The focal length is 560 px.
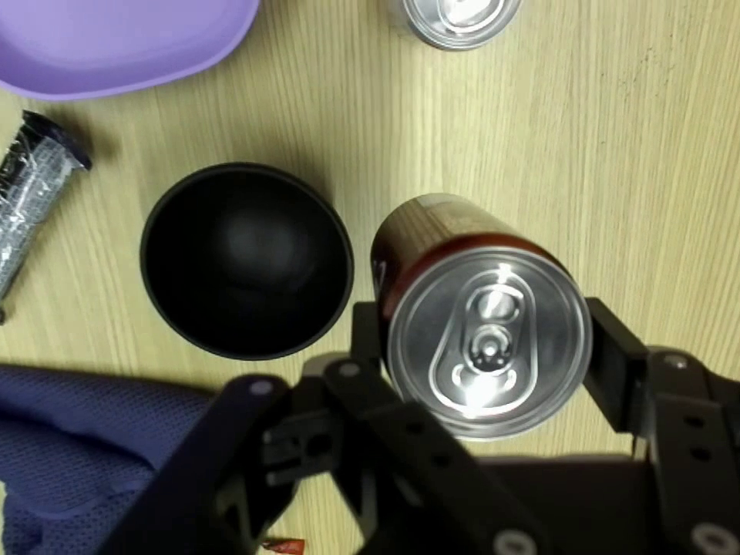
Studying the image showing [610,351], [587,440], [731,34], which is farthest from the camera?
[587,440]

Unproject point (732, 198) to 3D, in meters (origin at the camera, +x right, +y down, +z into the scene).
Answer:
(0.252, -0.055, 0.389)

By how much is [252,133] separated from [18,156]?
0.453 ft

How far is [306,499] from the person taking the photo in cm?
47.5

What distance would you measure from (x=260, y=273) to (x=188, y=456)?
0.286m

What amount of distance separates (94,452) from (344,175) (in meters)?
0.272

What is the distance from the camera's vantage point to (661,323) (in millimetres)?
425

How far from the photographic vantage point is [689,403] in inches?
3.88

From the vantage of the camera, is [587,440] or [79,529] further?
[587,440]

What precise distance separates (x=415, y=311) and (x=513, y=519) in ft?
0.255

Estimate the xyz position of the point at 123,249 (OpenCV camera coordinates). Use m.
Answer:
(-0.167, -0.019, 0.382)

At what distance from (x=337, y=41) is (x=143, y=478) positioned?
342 millimetres

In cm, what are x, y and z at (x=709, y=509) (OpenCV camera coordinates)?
(4.4, 3.0, 7.4)

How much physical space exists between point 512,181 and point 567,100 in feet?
0.198

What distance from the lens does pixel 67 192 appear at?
0.365m

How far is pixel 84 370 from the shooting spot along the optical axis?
416mm

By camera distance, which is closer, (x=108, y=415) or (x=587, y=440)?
(x=108, y=415)

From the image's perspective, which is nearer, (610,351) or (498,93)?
(610,351)

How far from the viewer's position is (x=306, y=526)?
19.18 inches

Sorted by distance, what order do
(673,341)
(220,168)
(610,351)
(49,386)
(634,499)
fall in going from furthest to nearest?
(673,341), (49,386), (220,168), (610,351), (634,499)

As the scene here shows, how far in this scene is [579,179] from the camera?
0.378 m

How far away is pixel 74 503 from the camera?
411 millimetres

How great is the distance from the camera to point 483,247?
0.143 metres
